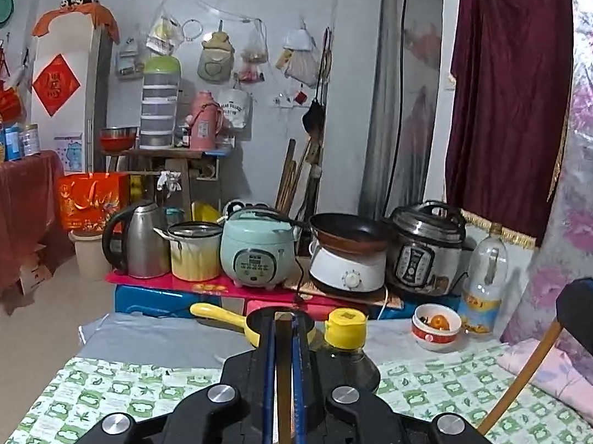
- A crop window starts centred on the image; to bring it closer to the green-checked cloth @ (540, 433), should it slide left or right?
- Right.
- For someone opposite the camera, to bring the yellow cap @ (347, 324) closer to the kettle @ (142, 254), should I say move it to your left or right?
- Right.
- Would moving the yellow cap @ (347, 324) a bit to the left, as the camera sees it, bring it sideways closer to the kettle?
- Yes.
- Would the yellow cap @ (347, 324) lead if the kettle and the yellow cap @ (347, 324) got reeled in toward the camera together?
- Yes.
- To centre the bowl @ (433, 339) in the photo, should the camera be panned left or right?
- Right.
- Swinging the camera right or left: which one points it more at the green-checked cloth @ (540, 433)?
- Right.
